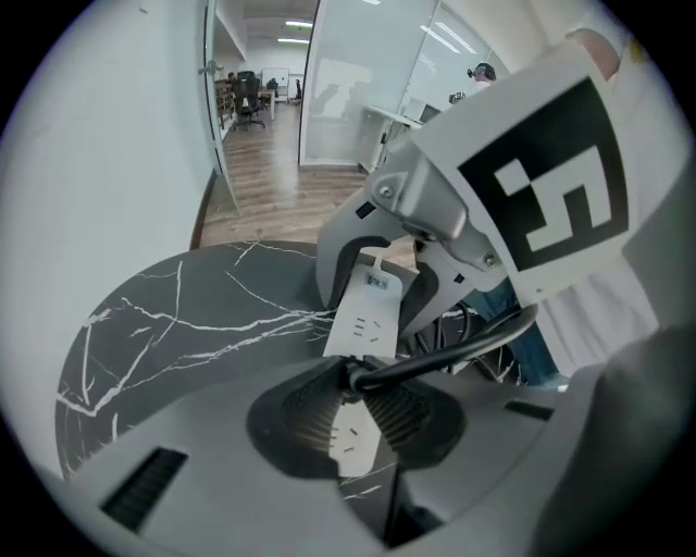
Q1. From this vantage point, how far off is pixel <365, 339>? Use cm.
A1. 12.5cm.

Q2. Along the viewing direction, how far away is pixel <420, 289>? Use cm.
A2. It's 13.6cm away.

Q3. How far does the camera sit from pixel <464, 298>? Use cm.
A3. Approximately 20.3cm.

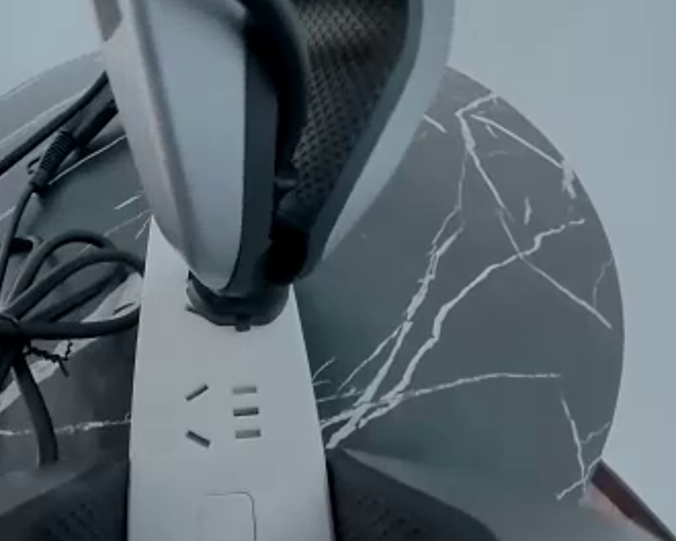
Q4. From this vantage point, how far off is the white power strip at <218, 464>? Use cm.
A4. 7.1cm.

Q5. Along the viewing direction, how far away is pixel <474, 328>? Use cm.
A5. It's 14.9cm away.

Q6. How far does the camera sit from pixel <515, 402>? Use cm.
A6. Approximately 13.0cm.

